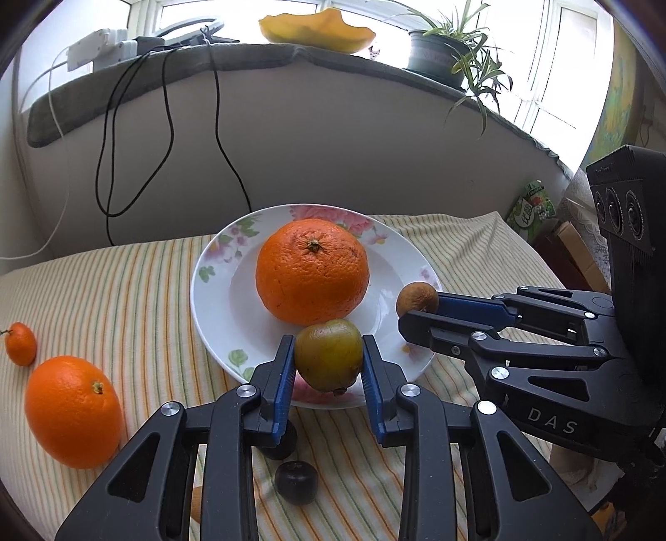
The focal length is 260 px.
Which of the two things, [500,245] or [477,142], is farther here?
[477,142]

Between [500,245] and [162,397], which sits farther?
[500,245]

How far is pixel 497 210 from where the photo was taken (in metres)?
0.638

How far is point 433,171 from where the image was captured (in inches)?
18.11

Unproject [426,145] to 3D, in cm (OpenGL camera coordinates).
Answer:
(18.3, 24.5, -40.7)

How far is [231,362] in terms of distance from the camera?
0.398ft

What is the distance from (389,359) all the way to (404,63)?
0.585 metres

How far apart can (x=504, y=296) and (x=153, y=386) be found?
22.7 cm

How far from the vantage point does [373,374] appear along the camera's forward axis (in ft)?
0.296

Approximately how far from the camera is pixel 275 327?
168 millimetres

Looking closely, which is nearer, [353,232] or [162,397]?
[162,397]

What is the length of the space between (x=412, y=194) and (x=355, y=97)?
0.245 metres

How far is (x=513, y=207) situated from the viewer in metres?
0.651

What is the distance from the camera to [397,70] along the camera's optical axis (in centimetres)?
29.0

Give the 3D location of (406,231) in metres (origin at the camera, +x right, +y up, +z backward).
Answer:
(0.090, 0.052, -0.284)

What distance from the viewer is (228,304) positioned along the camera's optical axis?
160mm

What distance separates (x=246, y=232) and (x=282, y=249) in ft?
0.228

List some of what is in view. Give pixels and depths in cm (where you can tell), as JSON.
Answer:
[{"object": "flowered plate", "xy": [212, 266], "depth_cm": 16.7}, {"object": "green-yellow fruit", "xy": [329, 353], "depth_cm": 10.1}, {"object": "dark round fruit", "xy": [296, 483], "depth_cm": 9.3}, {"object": "tiny orange fruit", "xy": [20, 343]}, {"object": "big orange", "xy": [311, 270], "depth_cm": 13.9}]
